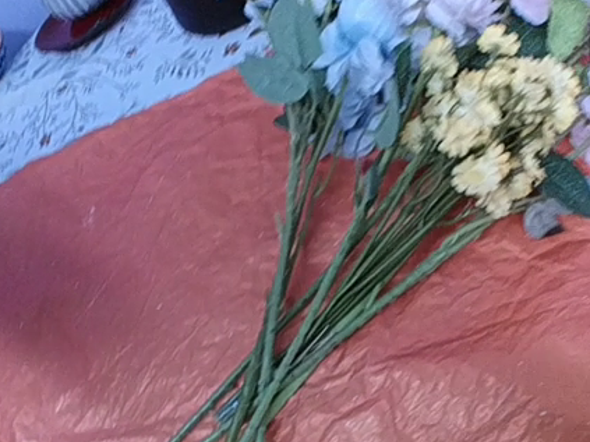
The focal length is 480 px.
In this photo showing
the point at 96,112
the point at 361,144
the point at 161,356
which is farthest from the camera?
the point at 96,112

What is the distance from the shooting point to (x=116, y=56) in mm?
463

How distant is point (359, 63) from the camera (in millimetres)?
245

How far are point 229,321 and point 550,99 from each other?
0.699 feet

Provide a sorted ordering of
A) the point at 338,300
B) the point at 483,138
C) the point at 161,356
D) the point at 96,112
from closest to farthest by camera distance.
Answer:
the point at 483,138
the point at 338,300
the point at 161,356
the point at 96,112

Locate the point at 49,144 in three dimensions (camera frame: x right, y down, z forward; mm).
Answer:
(-241, -78, 422)

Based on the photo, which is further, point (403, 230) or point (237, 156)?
point (237, 156)

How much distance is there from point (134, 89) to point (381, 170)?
0.894 ft

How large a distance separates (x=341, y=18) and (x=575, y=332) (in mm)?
217

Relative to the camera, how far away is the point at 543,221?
0.23 meters

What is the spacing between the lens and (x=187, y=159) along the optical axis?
343 mm

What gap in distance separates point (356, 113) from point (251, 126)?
0.09 meters

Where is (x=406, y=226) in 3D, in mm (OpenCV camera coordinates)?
(56, 3, 236)

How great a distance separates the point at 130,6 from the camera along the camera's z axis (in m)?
0.52

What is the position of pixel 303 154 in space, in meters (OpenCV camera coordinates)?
(0.005, -0.038, 0.271)

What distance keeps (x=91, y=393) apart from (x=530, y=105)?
11.98 inches

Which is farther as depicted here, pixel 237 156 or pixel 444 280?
pixel 237 156

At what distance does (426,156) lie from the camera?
9.41 inches

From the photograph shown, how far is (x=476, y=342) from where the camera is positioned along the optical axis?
0.21m

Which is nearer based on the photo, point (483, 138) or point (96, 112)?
point (483, 138)

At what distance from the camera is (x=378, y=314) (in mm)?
242

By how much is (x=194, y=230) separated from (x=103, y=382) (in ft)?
0.38

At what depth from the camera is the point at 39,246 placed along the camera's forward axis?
0.35 metres
